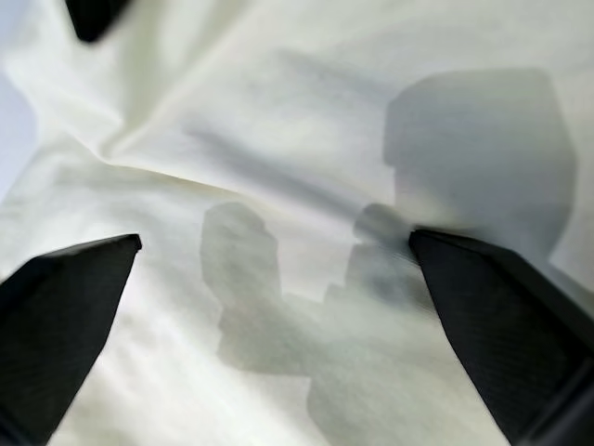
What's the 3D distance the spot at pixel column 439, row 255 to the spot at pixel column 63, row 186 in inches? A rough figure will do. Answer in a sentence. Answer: The distance is about 8 inches.
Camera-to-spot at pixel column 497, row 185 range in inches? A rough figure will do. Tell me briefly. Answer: Around 3 inches.
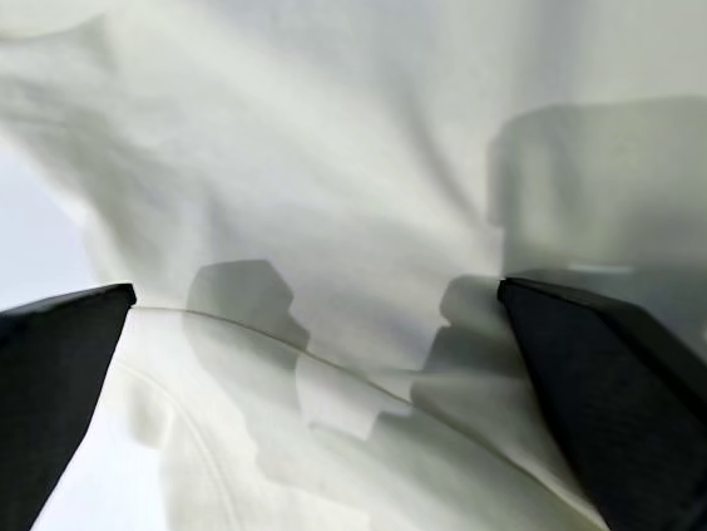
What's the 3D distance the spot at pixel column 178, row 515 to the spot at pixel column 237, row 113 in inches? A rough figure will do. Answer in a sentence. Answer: The distance is about 5 inches.
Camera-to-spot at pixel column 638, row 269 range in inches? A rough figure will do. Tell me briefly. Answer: Around 4 inches.
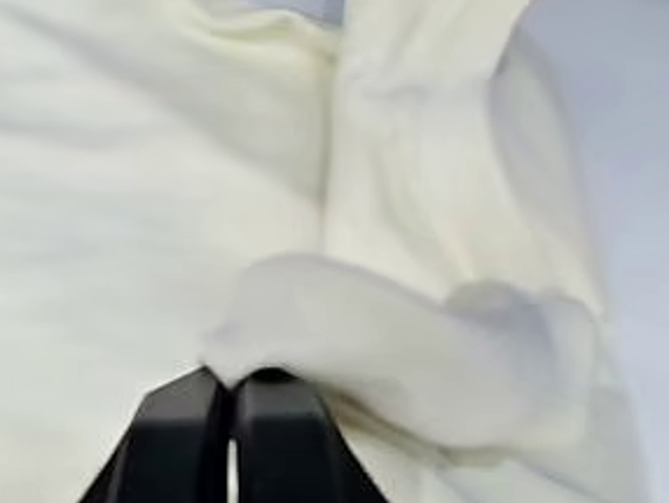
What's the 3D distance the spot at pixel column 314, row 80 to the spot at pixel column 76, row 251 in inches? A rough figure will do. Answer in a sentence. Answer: The distance is about 5 inches.
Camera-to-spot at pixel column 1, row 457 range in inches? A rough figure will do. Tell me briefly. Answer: Around 7 inches.
